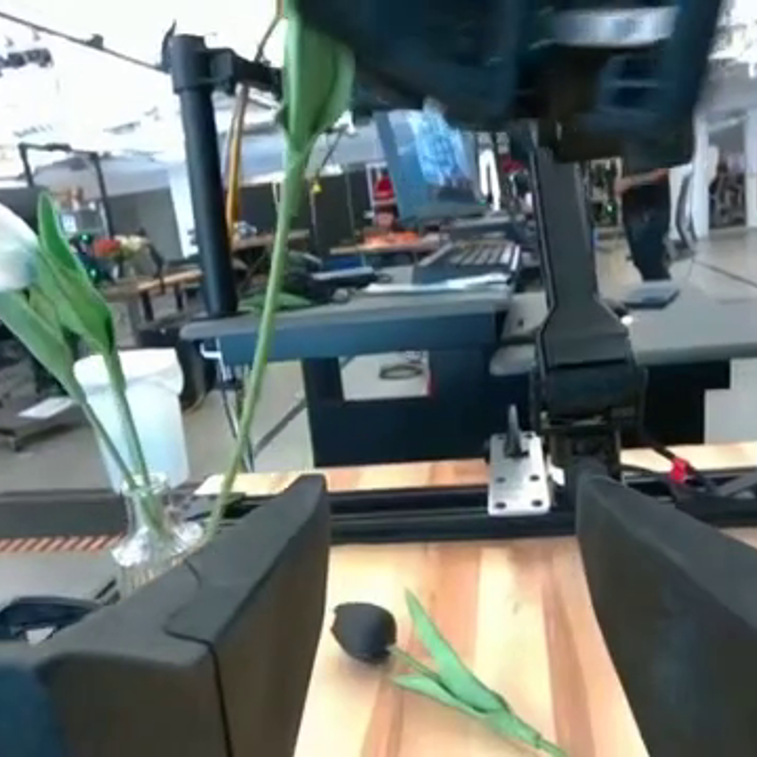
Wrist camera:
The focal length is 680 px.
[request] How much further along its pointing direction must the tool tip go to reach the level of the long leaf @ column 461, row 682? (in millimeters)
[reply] Approx. 199 mm.
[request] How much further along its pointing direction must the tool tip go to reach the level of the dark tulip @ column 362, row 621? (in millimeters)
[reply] Approx. 247 mm.
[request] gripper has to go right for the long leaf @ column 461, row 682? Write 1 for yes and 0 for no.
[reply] 1
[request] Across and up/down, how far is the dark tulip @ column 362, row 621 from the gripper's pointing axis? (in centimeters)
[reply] Move 3.1 cm to the left and 22.4 cm down.
